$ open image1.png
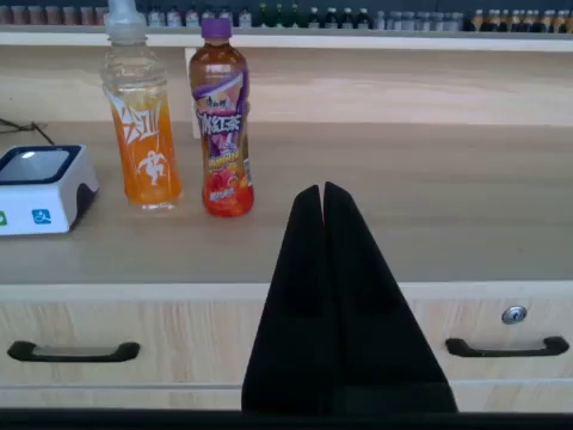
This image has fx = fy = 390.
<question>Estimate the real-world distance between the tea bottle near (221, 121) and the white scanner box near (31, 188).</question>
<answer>about 0.213 metres</answer>
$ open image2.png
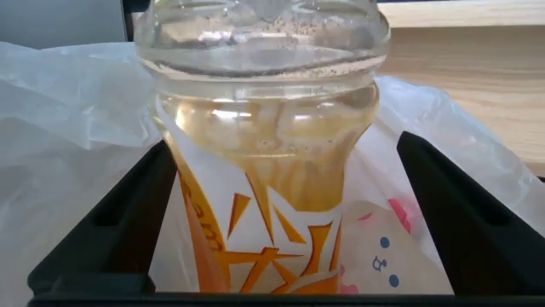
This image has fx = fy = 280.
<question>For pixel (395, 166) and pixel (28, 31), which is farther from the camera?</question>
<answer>pixel (28, 31)</answer>
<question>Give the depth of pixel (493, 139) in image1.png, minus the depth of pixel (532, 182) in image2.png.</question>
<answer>0.590 metres</answer>
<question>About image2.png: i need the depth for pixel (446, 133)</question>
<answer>about 0.151 metres</answer>
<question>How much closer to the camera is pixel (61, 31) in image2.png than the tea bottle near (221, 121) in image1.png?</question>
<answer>0.151 metres</answer>
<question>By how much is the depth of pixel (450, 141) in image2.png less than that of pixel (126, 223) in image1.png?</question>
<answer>0.325 metres</answer>
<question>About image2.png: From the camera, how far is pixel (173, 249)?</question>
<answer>about 0.184 metres</answer>
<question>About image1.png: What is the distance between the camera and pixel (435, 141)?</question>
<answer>about 0.711 metres</answer>
